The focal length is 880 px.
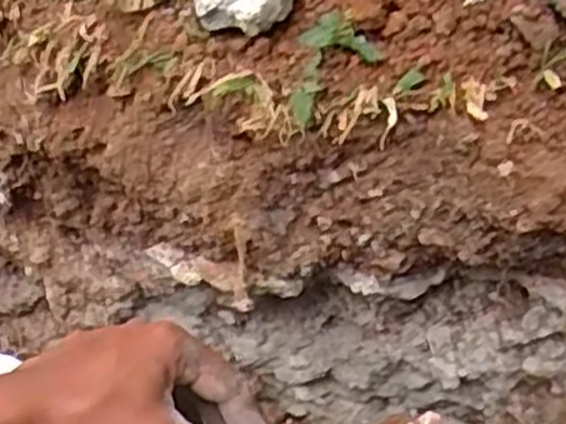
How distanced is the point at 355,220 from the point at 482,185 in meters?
0.102

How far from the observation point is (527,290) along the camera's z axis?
0.758 m

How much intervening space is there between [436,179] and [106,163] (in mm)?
263

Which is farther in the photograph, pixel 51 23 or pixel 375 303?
pixel 375 303

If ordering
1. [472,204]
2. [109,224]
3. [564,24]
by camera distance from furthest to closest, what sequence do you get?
[109,224]
[472,204]
[564,24]

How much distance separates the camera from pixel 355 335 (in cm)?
82.6

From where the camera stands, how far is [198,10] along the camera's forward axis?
0.628 meters

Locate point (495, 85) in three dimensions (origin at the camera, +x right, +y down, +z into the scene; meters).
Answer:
(0.141, -0.084, 0.602)

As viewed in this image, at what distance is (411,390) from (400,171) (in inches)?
11.56

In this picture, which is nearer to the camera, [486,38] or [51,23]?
[486,38]

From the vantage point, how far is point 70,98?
685mm

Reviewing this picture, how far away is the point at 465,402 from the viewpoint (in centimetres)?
82.6

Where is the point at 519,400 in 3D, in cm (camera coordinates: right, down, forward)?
(21.6, 17.3, 81.3)

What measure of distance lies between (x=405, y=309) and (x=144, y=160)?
0.902 feet

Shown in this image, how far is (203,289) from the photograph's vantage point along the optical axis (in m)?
0.793

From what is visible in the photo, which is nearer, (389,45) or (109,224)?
(389,45)

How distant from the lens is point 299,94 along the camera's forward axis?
612 mm

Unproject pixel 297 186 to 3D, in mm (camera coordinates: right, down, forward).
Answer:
(11, -19, 672)

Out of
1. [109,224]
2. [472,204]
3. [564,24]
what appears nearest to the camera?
[564,24]

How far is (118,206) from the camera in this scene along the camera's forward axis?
741 millimetres

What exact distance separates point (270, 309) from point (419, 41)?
1.052 feet

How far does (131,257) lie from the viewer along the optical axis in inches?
30.87

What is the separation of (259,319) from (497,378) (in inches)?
8.76
